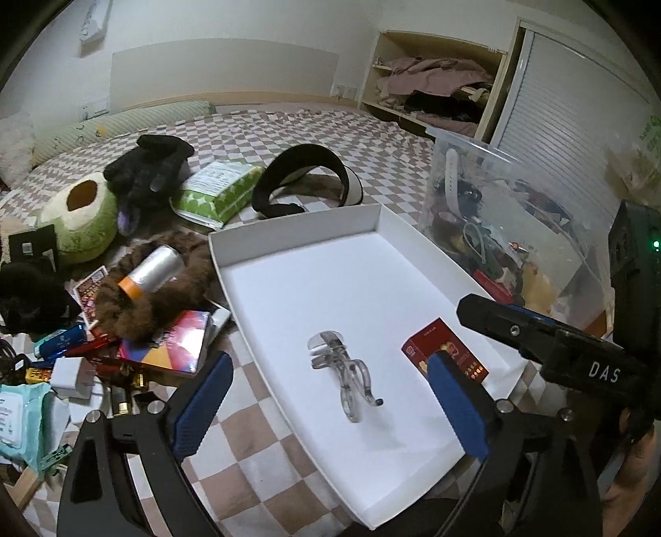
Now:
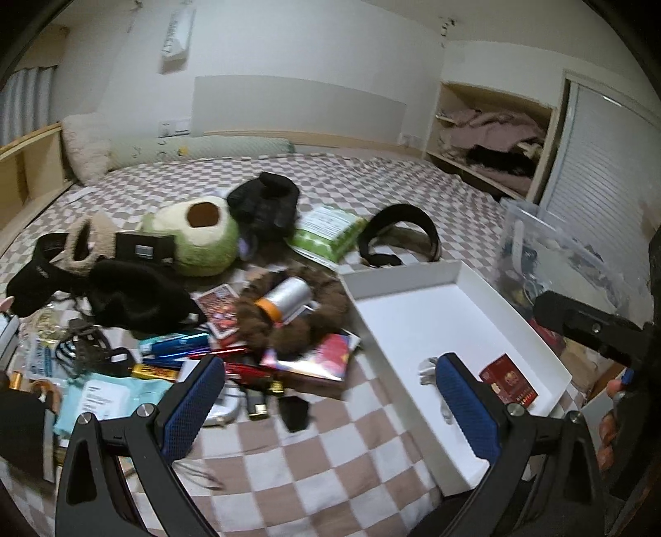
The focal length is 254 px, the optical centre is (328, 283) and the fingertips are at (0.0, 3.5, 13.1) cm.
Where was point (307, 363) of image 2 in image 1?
[157, 351]
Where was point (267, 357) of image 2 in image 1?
[122, 346]
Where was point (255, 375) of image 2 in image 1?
[107, 370]
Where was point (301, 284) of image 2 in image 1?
[169, 253]
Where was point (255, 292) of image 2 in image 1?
[121, 270]
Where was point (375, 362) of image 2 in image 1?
[249, 342]
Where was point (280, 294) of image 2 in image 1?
[144, 268]
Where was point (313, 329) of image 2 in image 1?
[157, 308]
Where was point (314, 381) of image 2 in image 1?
[168, 372]
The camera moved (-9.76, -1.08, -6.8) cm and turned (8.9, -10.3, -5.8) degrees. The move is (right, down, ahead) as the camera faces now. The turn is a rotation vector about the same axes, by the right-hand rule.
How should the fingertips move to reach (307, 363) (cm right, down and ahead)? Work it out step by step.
Same point in image 1: (157, 351)
Lens distortion: too large to triangulate
Depth by eye ≈ 25.8 cm
Right of the camera ≈ -2.2 cm
Down from the camera ≈ 8.4 cm
Offset = (right, down, depth) - fingertips = (-2.2, 8.4, 25.8) - (0.0, 3.5, 13.1) = (-2.2, 4.9, 12.7) cm
Between the fingers? no
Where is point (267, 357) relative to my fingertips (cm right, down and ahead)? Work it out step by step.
Same point in image 1: (122, 346)
Lens distortion: too large to triangulate
Depth by eye ≈ 26.0 cm
Right of the camera ≈ -6.6 cm
Down from the camera ≈ 8.0 cm
Offset = (right, down, depth) - fingertips = (-6.6, 8.0, 26.0) - (0.0, 3.5, 13.1) = (-6.6, 4.5, 12.9) cm
Between the fingers? no
